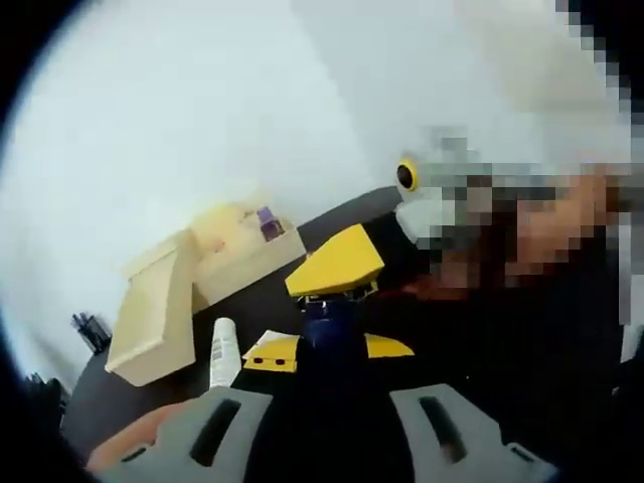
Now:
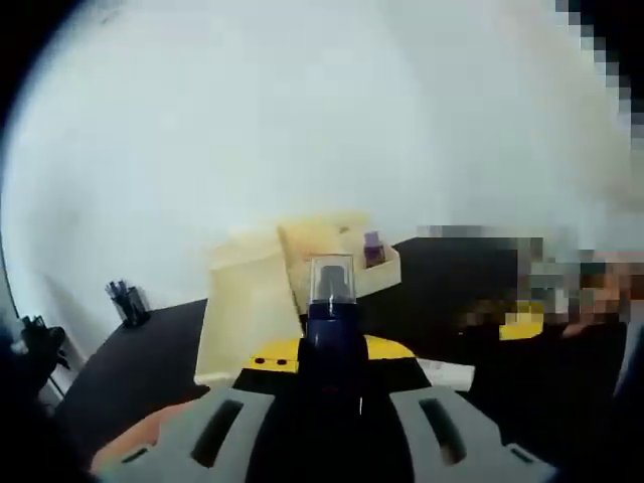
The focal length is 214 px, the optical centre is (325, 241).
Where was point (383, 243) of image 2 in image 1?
[281, 217]
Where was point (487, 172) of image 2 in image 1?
[401, 118]
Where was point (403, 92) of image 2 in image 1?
[301, 63]
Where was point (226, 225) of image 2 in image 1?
[149, 237]
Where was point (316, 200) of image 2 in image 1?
[222, 192]
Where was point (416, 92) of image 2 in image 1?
[317, 60]
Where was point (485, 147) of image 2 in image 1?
[393, 92]
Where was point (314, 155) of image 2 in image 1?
[213, 149]
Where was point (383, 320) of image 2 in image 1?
[276, 297]
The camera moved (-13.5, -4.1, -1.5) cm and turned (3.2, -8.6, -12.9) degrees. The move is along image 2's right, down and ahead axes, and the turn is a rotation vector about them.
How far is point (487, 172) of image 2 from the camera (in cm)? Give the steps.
In image 1: (401, 118)
Lens distortion: too large to triangulate
Estimated depth ≈ 47.2 cm
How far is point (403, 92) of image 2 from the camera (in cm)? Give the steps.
In image 1: (301, 63)
Lens distortion: too large to triangulate
Estimated depth ≈ 57.2 cm
